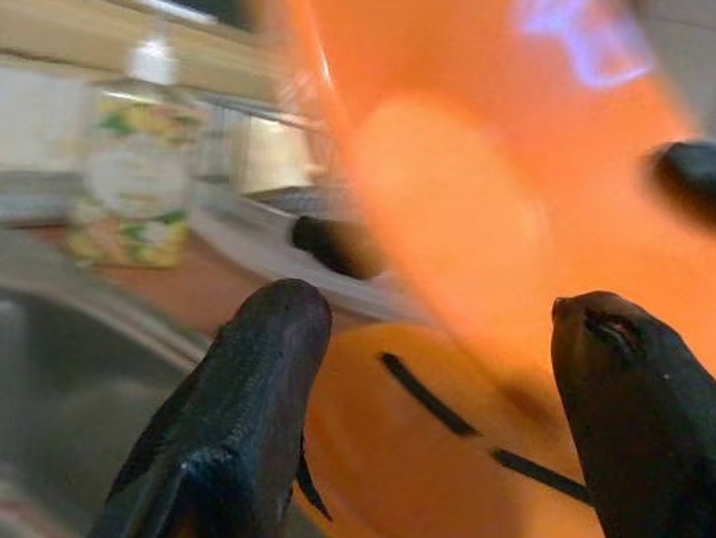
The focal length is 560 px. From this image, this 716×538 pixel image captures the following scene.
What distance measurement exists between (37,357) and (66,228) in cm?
11.5

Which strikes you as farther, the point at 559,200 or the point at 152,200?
the point at 152,200

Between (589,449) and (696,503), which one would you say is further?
(589,449)

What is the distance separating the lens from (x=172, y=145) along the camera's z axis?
1.224 feet

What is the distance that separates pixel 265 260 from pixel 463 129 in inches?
10.21

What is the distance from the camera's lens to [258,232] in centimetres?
47.2

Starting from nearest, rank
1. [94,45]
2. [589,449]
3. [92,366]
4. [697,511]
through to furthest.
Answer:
1. [697,511]
2. [589,449]
3. [92,366]
4. [94,45]

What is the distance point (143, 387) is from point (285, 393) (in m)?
0.263

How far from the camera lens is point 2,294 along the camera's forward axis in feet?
1.055

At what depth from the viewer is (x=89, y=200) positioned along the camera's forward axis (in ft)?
1.198

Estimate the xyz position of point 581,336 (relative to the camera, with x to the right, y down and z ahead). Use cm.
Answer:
(3.7, 1.1, 8.8)

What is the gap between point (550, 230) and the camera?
0.206 meters

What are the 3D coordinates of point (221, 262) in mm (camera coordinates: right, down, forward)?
(-108, -4, 447)

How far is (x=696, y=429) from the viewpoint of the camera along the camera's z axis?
6.1cm

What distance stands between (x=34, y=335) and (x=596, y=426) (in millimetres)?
331

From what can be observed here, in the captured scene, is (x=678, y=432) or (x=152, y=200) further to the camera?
(x=152, y=200)

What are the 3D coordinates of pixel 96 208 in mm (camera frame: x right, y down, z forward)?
(-170, -39, 367)

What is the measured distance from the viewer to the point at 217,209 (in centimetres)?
49.6

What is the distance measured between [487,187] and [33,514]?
13.27 inches

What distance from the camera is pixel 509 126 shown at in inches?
8.48

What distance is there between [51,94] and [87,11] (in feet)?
0.251

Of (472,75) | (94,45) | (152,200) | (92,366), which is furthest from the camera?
(94,45)

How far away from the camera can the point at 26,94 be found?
40.9 centimetres
